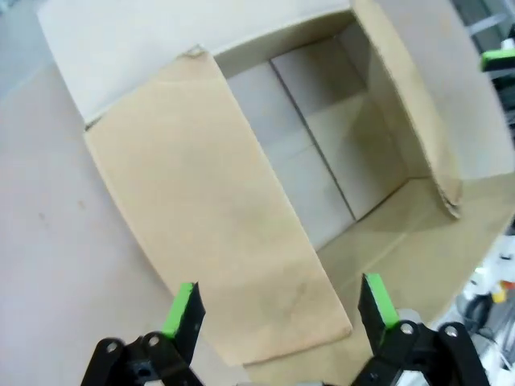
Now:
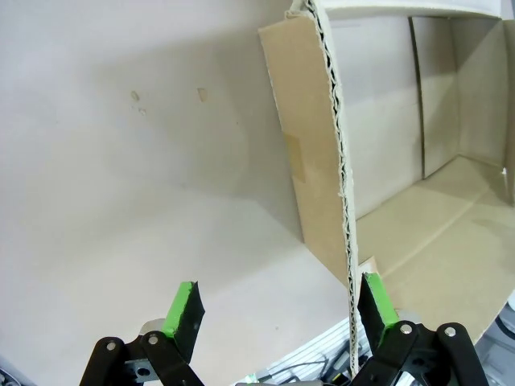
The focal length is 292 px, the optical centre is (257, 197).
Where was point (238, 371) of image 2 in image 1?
out of view
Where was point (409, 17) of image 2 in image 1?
[269, 60]
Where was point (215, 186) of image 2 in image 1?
[108, 275]
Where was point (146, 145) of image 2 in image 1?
[54, 250]
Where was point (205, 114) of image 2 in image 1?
[85, 221]
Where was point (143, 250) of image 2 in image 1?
[73, 327]
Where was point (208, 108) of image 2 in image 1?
[87, 216]
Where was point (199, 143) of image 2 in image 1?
[87, 243]
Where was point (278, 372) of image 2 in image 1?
out of view
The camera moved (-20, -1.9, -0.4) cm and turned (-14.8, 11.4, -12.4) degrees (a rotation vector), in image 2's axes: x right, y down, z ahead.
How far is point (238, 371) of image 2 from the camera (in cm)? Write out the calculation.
Same point in image 1: out of view, so can't triangulate
Depth ≈ 39.7 cm
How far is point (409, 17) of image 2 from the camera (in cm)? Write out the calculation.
Same point in image 1: (269, 60)
Lens distortion: too large to triangulate
Depth ≈ 29.2 cm
